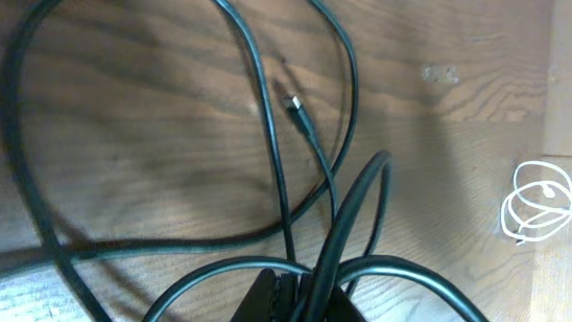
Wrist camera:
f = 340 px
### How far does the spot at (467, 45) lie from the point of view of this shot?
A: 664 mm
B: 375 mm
B

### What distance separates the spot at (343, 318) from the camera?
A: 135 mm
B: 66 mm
B

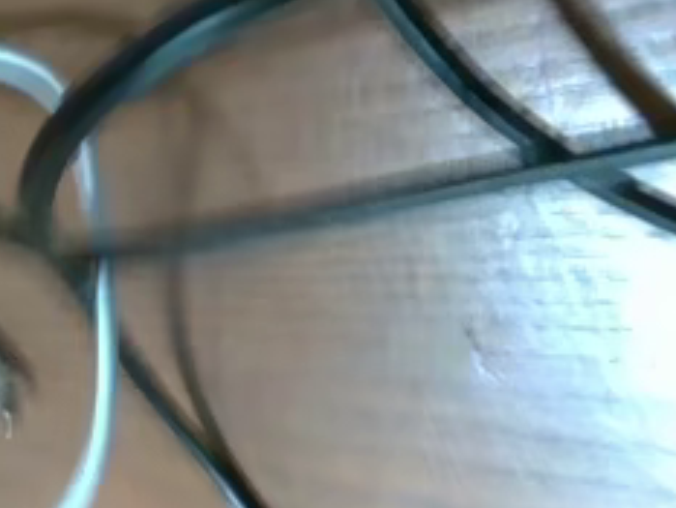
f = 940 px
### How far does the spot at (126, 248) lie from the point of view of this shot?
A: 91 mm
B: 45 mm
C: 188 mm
C

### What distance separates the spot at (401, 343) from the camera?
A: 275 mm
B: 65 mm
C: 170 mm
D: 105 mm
C

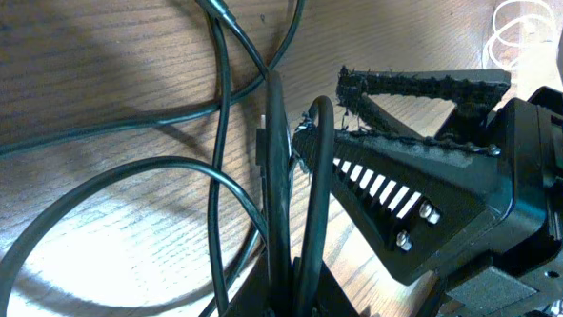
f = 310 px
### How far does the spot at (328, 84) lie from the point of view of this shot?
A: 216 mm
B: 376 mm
A

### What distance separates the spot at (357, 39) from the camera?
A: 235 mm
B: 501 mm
A

